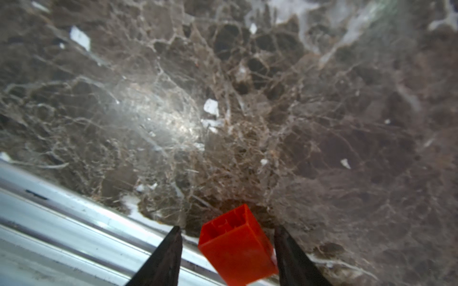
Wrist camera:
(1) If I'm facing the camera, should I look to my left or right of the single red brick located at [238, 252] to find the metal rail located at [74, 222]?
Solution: Right.
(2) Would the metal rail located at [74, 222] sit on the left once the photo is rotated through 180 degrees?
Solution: No.
